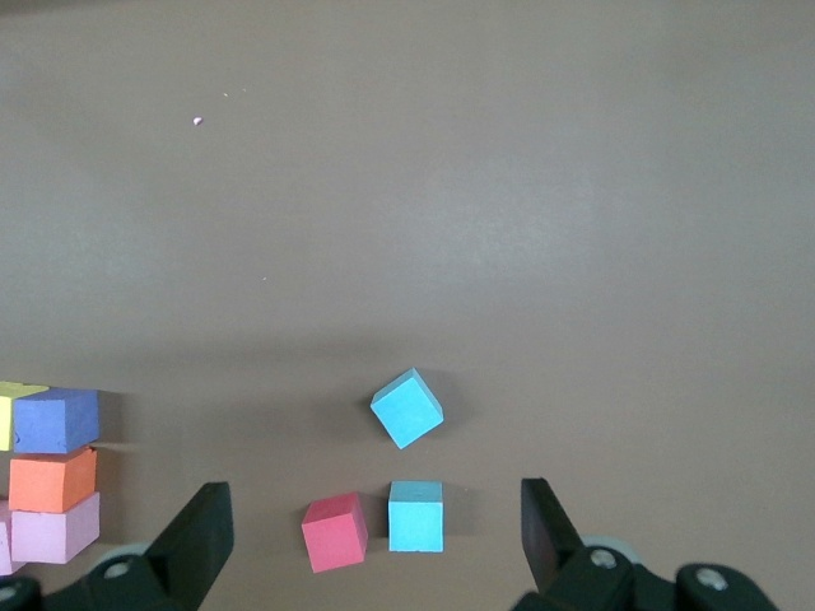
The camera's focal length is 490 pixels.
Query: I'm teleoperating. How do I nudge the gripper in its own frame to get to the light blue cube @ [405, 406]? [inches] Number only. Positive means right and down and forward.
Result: 0.4, 3.7, 14.7
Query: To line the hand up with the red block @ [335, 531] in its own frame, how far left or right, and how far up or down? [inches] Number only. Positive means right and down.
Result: -2.8, 9.4
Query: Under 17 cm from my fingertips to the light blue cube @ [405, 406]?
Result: no
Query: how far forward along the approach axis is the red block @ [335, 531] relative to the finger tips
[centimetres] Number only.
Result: 36.8
